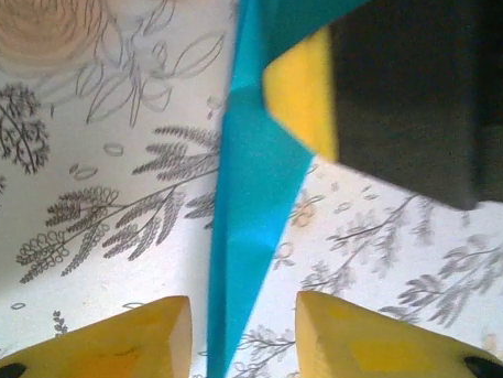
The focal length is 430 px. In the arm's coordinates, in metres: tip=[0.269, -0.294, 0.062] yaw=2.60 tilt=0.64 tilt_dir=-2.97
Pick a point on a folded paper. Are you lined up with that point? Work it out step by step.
Folded paper: at (254, 190)
Where the gripper would land if lowered vertically: (169, 261)
Gap right in the picture ≈ 0.030 m
Gap up in the picture ≈ 0.020 m
Picture right, in the arm's axes = (cos(yaw), sin(yaw)) = (cos(2.60), sin(2.60)) = (-0.857, 0.516)
Picture up, in the arm's axes = (-sin(yaw), cos(yaw)) = (-0.516, -0.857)
Move = gap right × picture right + gap up × picture up = 0.030 × (-0.857, 0.516) + 0.020 × (-0.516, -0.857) = (-0.036, -0.002) m
Target = tip + move = (0.269, -0.294) + (-0.036, -0.002) = (0.233, -0.296) m
Distance to move = √((-0.036)² + (-0.002)²) = 0.036 m
Lined up (within 0.02 m)? 0.036 ≥ 0.02, so no
